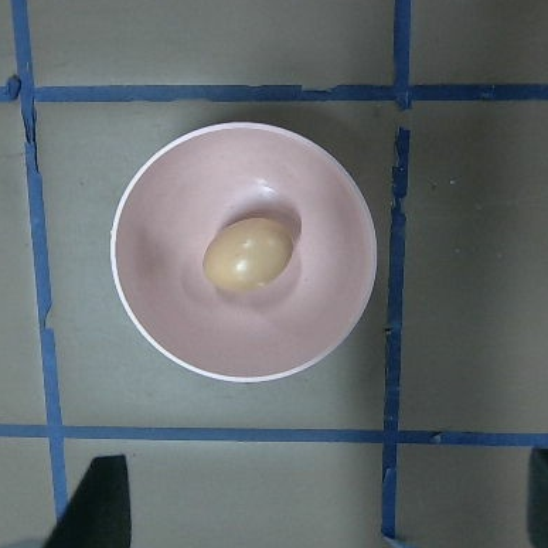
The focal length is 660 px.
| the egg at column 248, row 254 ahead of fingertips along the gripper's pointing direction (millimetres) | 241 |
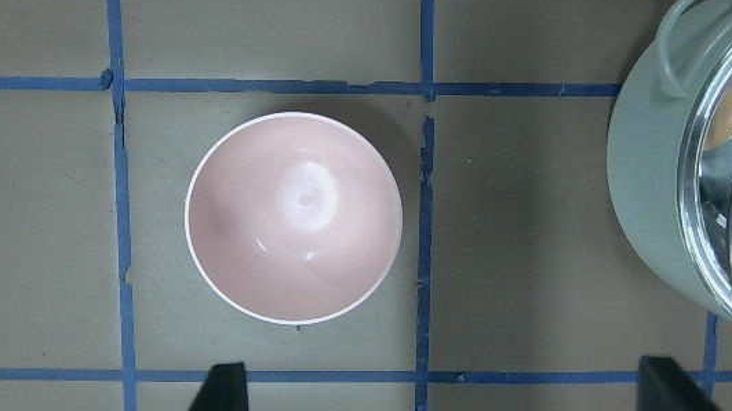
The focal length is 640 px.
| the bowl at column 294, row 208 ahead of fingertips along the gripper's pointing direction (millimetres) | 336 |
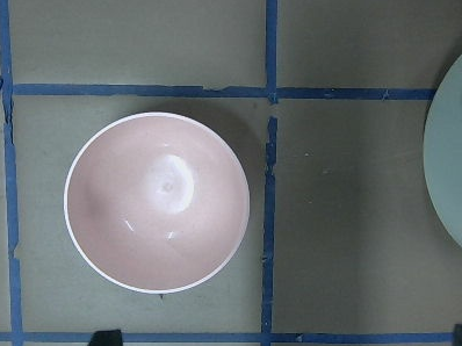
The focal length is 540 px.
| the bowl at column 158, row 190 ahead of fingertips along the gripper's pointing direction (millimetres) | 331 |
